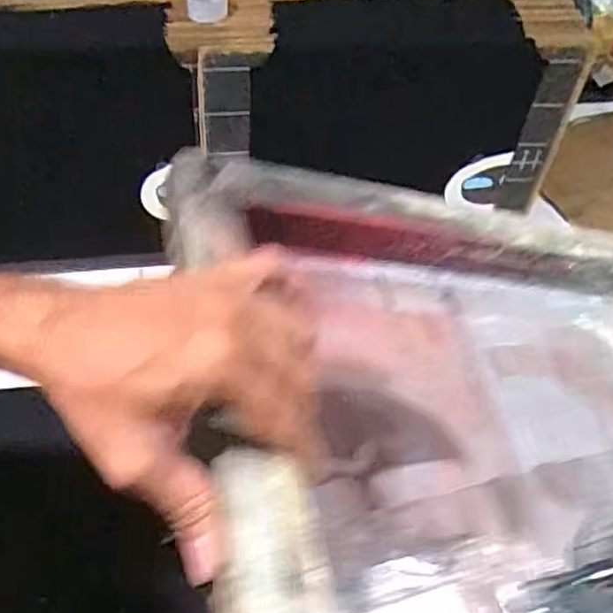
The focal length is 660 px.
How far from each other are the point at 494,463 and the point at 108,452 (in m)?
0.25

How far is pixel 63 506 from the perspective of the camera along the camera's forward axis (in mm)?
549

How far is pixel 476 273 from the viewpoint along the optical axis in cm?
53.0

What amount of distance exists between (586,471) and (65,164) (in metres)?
1.24

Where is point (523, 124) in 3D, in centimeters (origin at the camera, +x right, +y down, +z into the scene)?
(47.4, -40.8, 149.2)

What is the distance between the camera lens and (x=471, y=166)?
1.57m

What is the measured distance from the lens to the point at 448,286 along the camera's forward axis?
515mm

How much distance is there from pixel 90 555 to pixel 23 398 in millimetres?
158

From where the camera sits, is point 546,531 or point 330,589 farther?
point 546,531

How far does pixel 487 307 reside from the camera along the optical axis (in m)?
0.52

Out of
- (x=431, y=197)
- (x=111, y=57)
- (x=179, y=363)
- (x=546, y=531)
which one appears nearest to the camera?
(x=179, y=363)

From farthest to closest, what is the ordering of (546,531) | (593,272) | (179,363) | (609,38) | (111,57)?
(609,38), (111,57), (593,272), (546,531), (179,363)

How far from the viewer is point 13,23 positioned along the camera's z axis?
4.086 ft

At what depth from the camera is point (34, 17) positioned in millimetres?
1243

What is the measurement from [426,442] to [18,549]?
349 mm

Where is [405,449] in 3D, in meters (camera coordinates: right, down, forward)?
(0.056, 0.083, 0.399)

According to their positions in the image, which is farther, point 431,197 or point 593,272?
point 593,272

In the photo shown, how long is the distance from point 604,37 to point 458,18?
811 millimetres

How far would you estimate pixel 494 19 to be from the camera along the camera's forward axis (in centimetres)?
135.8

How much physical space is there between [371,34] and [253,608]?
4.096 feet

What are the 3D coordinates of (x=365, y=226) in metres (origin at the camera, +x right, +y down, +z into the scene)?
(0.040, -0.057, 0.462)

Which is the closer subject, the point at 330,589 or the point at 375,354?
the point at 330,589

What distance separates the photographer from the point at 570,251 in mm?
549
